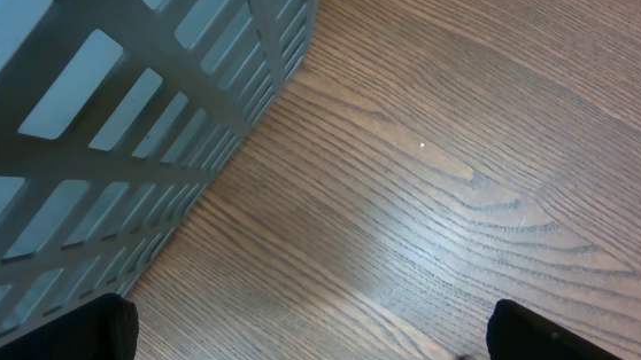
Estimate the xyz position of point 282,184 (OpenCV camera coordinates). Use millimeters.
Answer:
(-30, 3, 285)

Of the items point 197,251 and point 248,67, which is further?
point 197,251

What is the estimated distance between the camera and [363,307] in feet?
0.909

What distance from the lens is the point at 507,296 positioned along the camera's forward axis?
0.275 m

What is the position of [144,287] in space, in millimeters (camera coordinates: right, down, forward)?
(-137, 83, 282)

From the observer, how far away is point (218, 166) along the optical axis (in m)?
0.269

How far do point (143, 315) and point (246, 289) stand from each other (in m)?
0.084

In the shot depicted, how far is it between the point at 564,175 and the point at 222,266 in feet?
0.871

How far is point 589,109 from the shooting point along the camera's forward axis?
284 millimetres

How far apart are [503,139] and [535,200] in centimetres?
5.1

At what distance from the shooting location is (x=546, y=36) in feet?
0.948

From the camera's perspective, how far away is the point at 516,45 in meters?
0.289

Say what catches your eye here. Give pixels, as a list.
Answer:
- grey basket (112,114)

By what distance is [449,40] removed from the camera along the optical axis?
0.291 meters

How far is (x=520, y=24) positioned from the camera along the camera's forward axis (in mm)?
290

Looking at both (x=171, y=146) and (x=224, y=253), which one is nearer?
(x=171, y=146)

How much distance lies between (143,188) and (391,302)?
193 mm
